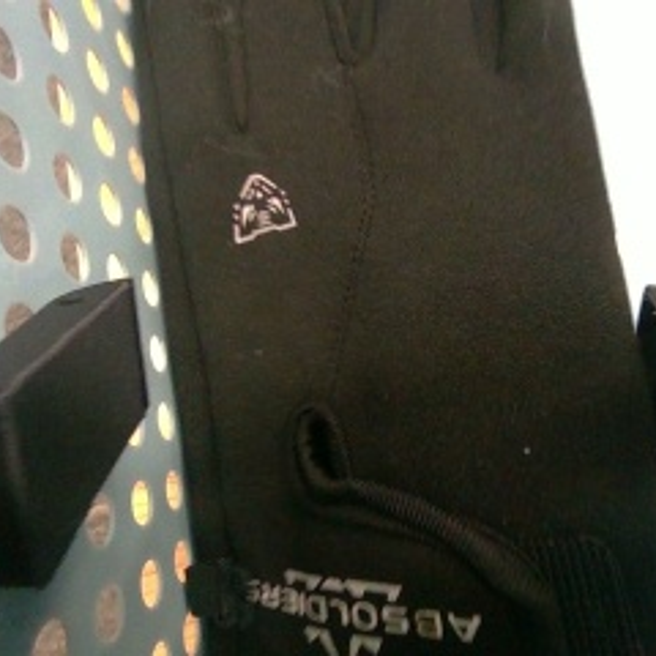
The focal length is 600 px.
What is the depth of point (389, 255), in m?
0.128
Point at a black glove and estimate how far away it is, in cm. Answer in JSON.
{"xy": [468, 384], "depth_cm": 11.2}
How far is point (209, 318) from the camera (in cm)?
13.8
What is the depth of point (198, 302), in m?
0.139
